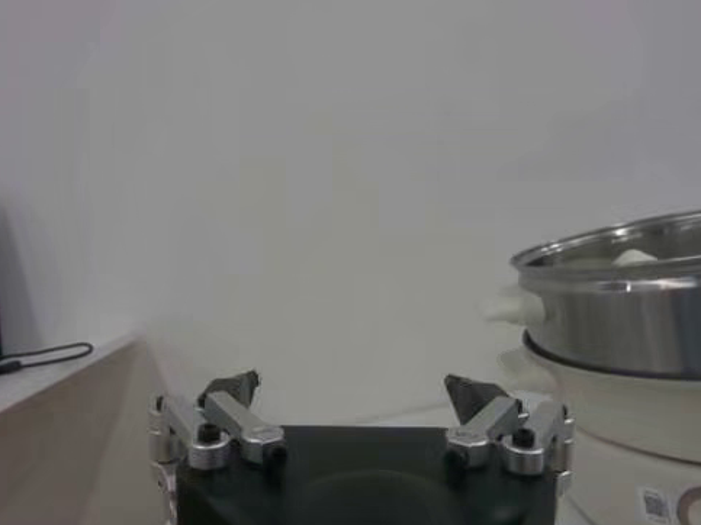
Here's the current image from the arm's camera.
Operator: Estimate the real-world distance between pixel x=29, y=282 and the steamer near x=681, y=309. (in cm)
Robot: 78.7 cm.
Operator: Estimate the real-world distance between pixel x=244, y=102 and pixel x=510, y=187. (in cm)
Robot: 39.3 cm.
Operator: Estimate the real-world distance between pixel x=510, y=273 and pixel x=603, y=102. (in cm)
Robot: 26.6 cm.
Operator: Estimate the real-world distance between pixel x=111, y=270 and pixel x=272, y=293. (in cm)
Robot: 24.2 cm.
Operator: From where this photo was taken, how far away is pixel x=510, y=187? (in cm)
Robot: 67.1 cm.
